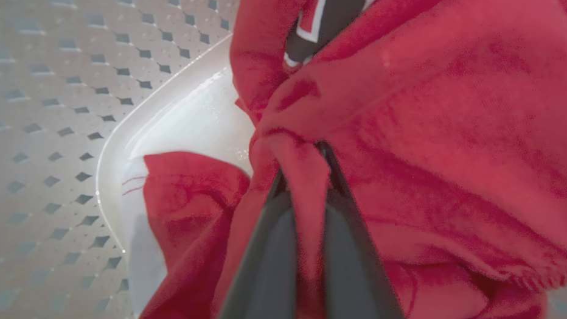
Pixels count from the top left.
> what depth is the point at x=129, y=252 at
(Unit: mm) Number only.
172
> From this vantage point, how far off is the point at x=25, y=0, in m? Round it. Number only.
0.08
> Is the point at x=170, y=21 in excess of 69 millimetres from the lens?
Yes
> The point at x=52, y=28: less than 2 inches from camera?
No
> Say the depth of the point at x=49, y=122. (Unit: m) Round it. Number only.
0.13
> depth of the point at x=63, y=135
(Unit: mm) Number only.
137
